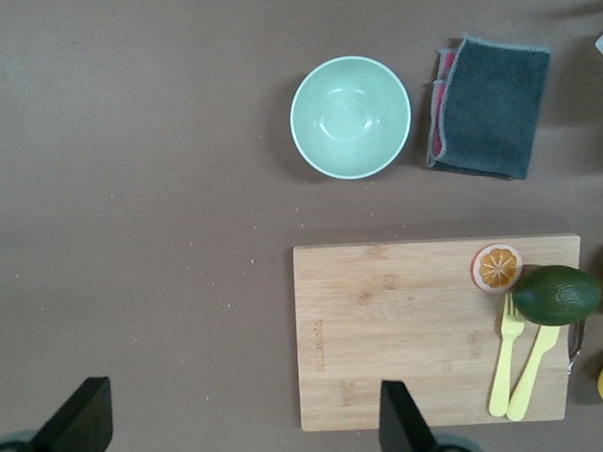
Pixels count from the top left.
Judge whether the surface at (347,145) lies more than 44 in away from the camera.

no

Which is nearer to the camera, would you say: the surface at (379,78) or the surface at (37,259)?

Closer: the surface at (379,78)

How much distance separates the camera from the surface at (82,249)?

Maybe 20.9 in.

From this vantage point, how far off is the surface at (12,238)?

Estimated at 20.7 in.

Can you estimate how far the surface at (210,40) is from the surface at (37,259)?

About 12.9 in apart.

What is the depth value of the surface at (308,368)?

That's 21.9 in.

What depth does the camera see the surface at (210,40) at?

About 19.2 in from the camera.

